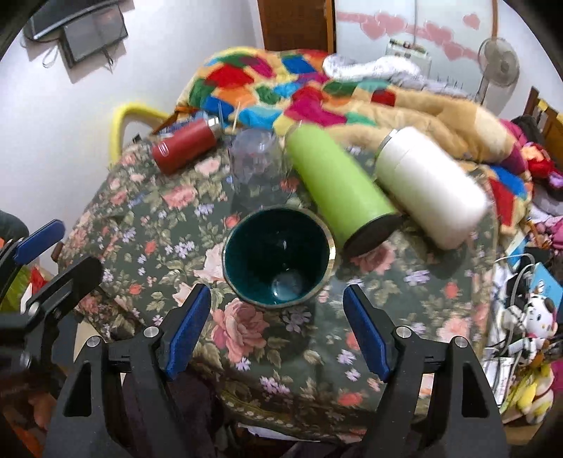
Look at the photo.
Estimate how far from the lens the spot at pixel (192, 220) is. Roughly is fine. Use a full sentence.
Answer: Relative to the camera, the spot at pixel (192, 220) sits at a depth of 0.28m.
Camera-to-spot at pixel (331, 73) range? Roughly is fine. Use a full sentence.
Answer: Measured from the camera, the spot at pixel (331, 73) is 0.71m away.
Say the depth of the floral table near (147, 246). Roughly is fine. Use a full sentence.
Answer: The floral table near (147, 246) lies at roughly 0.27m from the camera.
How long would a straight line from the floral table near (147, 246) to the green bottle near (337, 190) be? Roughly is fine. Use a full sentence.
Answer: The green bottle near (337, 190) lies at a distance from the floral table near (147, 246) of about 0.25m.
